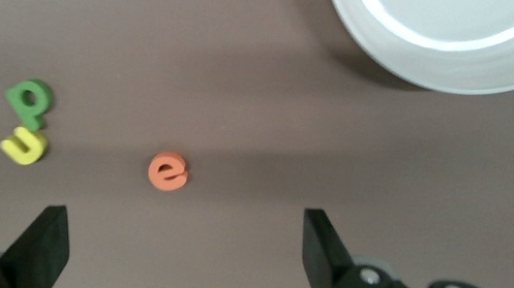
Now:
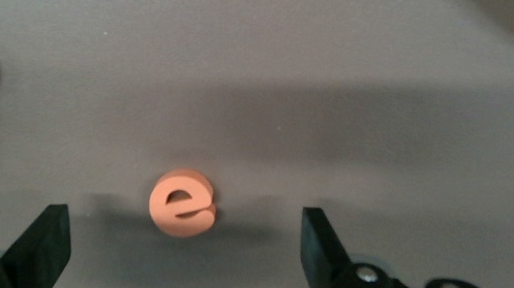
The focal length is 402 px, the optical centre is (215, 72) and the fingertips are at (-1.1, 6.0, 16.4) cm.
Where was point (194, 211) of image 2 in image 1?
[175, 175]
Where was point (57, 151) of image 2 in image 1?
[92, 143]
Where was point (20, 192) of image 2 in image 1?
[72, 168]
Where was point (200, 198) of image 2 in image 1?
[177, 168]
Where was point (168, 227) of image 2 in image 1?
[160, 185]
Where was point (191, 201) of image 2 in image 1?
[172, 170]
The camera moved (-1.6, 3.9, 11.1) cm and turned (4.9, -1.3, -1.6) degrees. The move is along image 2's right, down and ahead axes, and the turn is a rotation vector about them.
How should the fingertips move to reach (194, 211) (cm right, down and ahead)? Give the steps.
In image 1: (175, 175)
Lens distortion: small, but there's too little parallax to triangulate reliably
Estimated depth: about 16.0 cm
Right of the camera = (x - centre x) * depth / focal length = (194 - 215) * 16.0 / 402 = -0.8 cm
Down from the camera = (y - centre y) * depth / focal length = (211 - 72) * 16.0 / 402 = 5.5 cm
From the fingertips = (right, down, depth) - fingertips = (-0.8, 5.5, 16.0) - (-1.1, 6.0, 16.4) = (0.3, -0.5, -0.4) cm
Between the fingers? yes
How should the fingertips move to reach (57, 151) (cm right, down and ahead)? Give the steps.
In image 1: (92, 143)
Lens distortion: small
With the camera's turn undone = (92, 143) rotated by (-4.9, 1.3, 1.6) degrees = (97, 175)
Shift in x = 97 - 57 = 40 px
Pixels from centre = 97 - 215 = -118 px
Depth = (focal length * move right - pixels from centre * move ahead) / shift = (402 * (-1.6) - (-118) * 11.1) / 40 = (-643.2 - (-1309.8)) / 40 = 666.6 / 40 = 16.7 cm
Right of the camera = (x - centre x) * depth / focal length = (57 - 215) * 16.7 / 402 = -6.6 cm
Down from the camera = (y - centre y) * depth / focal length = (151 - 72) * 16.7 / 402 = 3.3 cm
From the fingertips = (right, down, depth) - fingertips = (-6.6, 3.3, 16.7) - (-1.1, 6.0, 16.4) = (-5.5, -2.7, 0.3) cm
Between the fingers? no
